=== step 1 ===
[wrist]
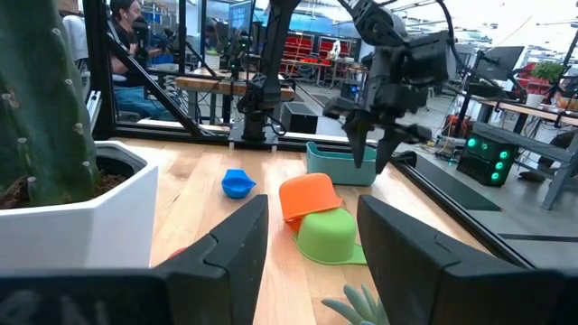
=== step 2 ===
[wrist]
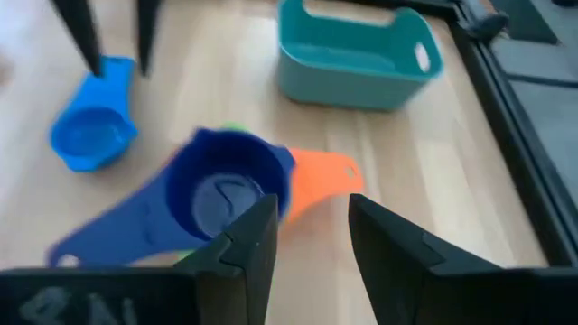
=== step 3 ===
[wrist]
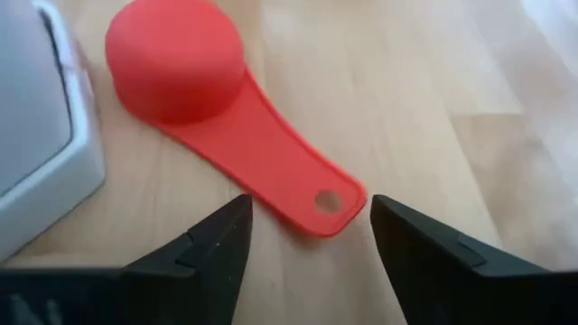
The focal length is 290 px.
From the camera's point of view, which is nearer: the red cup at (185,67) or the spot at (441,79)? the red cup at (185,67)
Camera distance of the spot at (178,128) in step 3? 0.12 metres
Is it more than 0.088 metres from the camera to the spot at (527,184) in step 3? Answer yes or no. yes
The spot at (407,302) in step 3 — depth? 0.08 metres
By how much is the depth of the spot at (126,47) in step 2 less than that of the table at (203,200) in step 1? 0.18 metres
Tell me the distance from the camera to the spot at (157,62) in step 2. 0.29 metres
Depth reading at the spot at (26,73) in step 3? 0.08 metres
